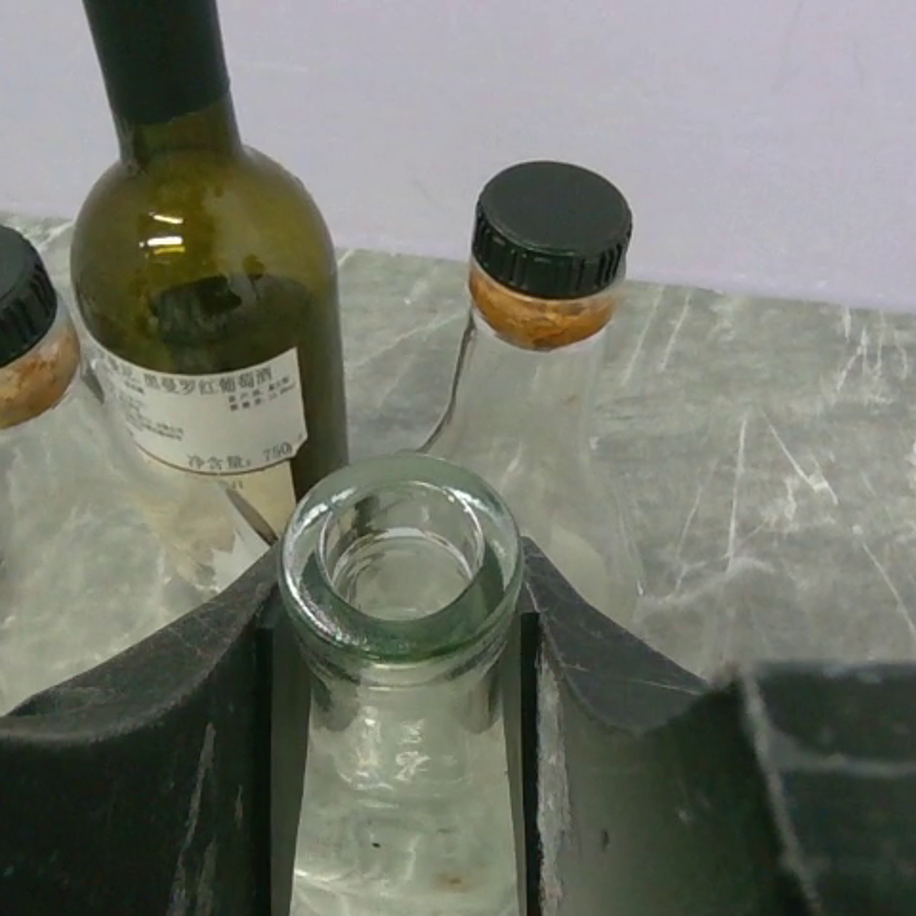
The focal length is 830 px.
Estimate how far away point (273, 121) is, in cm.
46.7
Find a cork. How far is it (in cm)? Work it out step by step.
Pixel: (535, 323)
Endpoints: (474, 301), (603, 326)
Size in pixels = √((603 − 474)² + (326 − 301)²) = 131 px
Real size ≈ 2.5 cm
Distance = focal length × real size / size in pixels = 830 × 2.5 / 131 = 15.8 cm
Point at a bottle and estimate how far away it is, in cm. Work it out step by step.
Pixel: (203, 256)
Endpoints: (74, 272), (333, 256)
Size in pixels = √((333 − 74)² + (272 − 256)²) = 259 px
Real size ≈ 6.9 cm
Distance = focal length × real size / size in pixels = 830 × 6.9 / 259 = 22.1 cm
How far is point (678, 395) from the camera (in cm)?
46.2
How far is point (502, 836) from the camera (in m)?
0.131
